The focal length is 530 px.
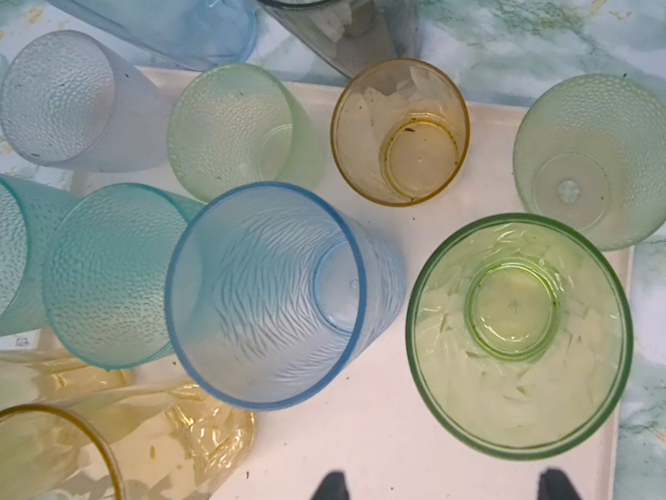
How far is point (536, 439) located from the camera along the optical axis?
0.19 m

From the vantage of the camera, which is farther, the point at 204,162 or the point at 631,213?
the point at 204,162

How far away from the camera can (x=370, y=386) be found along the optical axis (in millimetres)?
346

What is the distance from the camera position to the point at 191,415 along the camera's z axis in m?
0.31

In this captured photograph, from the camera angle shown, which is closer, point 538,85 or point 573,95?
point 573,95

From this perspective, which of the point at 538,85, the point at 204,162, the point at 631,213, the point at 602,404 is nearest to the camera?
the point at 602,404

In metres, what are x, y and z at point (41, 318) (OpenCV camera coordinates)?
(-0.139, 0.030, 0.302)

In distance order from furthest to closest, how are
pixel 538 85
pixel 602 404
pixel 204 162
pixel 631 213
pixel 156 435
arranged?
pixel 538 85, pixel 204 162, pixel 156 435, pixel 631 213, pixel 602 404

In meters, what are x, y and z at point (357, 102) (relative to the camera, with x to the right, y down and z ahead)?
(0.016, -0.077, 0.288)

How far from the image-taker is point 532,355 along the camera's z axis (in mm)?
311

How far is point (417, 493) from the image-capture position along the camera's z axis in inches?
13.15

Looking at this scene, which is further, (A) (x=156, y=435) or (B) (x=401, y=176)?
(B) (x=401, y=176)

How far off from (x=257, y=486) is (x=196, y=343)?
0.557 ft

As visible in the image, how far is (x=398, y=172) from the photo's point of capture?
34.1 centimetres

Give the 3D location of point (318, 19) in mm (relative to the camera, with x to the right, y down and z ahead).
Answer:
(-5, -96, 231)

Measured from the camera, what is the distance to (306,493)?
357mm

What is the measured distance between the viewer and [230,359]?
0.24 metres

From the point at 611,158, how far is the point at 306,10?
0.484ft

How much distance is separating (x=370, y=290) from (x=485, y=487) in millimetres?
178

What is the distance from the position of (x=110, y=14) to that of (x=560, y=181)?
23.6 cm

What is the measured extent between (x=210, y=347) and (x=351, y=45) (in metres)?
0.15

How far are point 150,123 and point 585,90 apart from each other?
0.849 ft

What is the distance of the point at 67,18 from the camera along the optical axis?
1.419 ft
